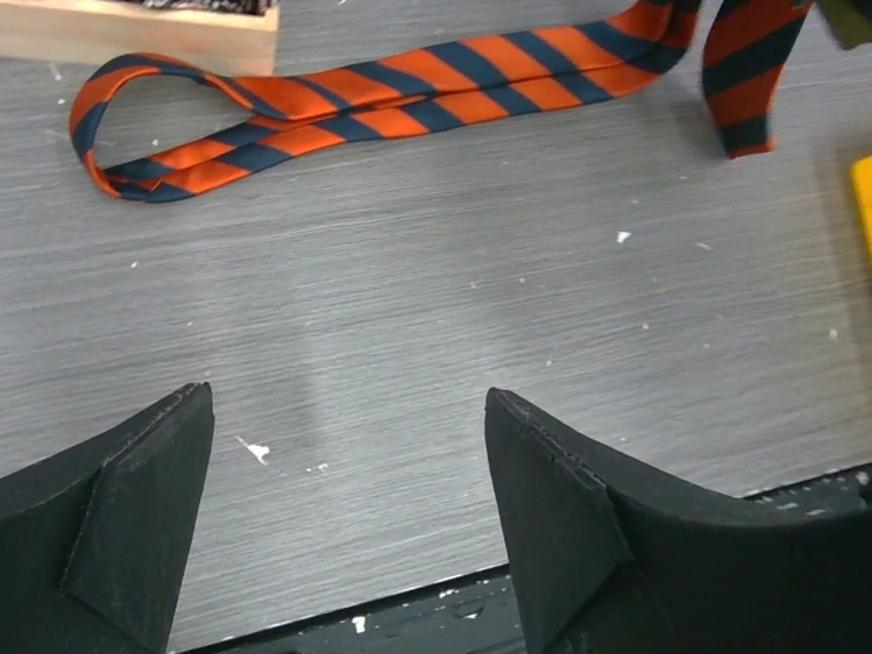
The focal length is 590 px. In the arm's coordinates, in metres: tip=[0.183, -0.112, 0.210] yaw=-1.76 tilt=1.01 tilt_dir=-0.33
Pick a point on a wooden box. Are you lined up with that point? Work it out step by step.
Wooden box: at (49, 30)
Going straight down, the gripper lands at: (276, 403)
Error right in the picture ≈ -0.125 m
Error up in the picture ≈ 0.192 m
Picture right, in the arm's axes = (cos(yaw), sin(yaw)) = (cos(-1.76), sin(-1.76)) = (-0.188, -0.982)
Picture up, in the arm's axes = (-sin(yaw), cos(yaw)) = (0.982, -0.188)
Move = error right × picture right + error up × picture up = -0.125 × (-0.188, -0.982) + 0.192 × (0.982, -0.188) = (0.212, 0.087) m
Goal = tip + move = (0.183, -0.112) + (0.212, 0.087) = (0.395, -0.025) m
Length of the move = √(0.212² + 0.087²) = 0.229 m
Lined up (within 0.02 m)? 0.229 ≥ 0.02, so no
